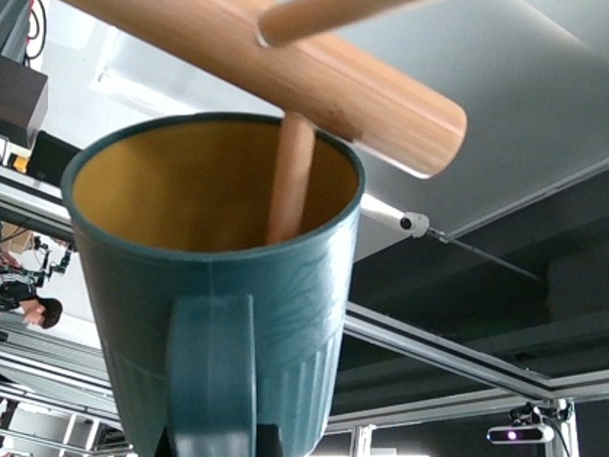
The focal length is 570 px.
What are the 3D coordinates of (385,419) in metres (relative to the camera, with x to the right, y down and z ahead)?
(0.206, 0.495, 1.466)

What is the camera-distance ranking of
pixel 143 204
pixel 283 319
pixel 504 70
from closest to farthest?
pixel 283 319 → pixel 143 204 → pixel 504 70

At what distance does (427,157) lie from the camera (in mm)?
169

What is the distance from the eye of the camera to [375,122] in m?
0.160

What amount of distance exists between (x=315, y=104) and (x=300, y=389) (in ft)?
0.254

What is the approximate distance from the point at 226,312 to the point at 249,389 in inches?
0.69

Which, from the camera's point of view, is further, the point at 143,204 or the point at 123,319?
the point at 143,204

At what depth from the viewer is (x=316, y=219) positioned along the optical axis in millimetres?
183

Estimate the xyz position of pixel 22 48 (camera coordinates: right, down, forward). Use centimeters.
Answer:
(-46.4, -29.7, 89.6)

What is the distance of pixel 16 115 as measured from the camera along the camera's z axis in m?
0.730

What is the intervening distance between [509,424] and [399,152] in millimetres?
1141

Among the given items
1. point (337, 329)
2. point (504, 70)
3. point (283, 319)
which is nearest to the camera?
point (283, 319)

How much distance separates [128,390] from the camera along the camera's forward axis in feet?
0.495

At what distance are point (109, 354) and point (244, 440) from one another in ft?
0.175

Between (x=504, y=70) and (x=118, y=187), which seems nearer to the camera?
(x=118, y=187)

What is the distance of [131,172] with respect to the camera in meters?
0.169

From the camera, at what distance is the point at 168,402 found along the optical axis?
113 millimetres

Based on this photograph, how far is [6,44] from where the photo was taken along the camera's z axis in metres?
0.770

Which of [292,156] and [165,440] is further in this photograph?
[292,156]

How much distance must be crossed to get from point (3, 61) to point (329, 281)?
75.3 cm

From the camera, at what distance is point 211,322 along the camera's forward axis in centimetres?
11.9

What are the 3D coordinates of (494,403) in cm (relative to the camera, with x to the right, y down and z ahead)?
(38.6, 35.9, 117.6)

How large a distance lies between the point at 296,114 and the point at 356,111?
17 millimetres
